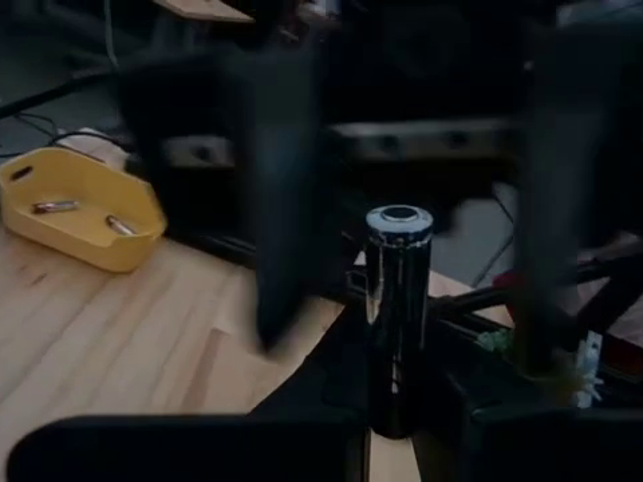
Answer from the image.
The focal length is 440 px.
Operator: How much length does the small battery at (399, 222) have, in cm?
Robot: Looks like 4.4 cm.
